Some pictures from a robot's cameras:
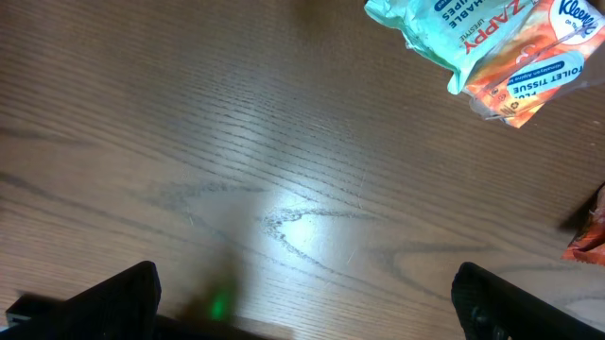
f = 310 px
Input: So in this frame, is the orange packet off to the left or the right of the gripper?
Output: right
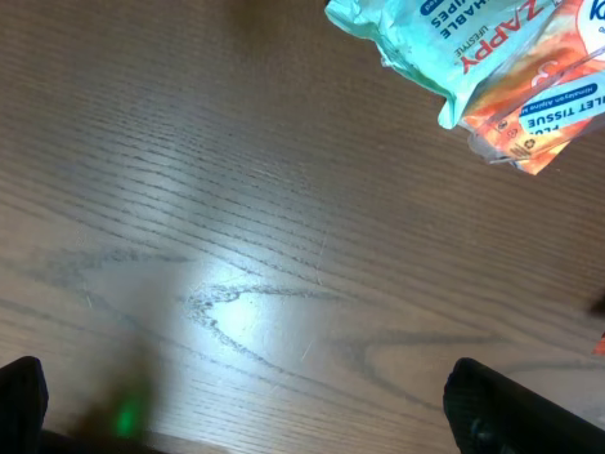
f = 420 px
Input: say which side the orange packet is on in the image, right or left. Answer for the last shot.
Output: right
